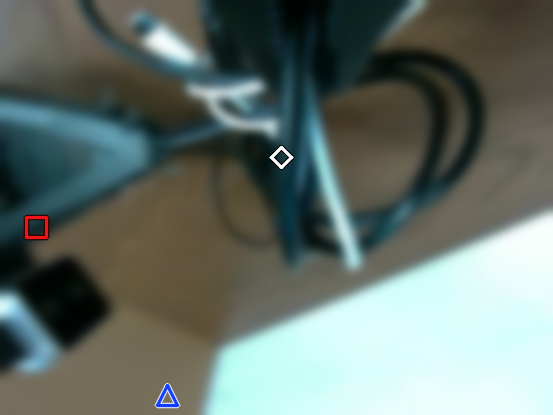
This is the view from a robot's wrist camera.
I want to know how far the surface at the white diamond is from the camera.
8.4 cm

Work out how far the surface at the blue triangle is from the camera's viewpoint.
81.7 cm

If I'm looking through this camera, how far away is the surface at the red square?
15.2 cm

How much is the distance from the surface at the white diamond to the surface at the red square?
11.7 cm

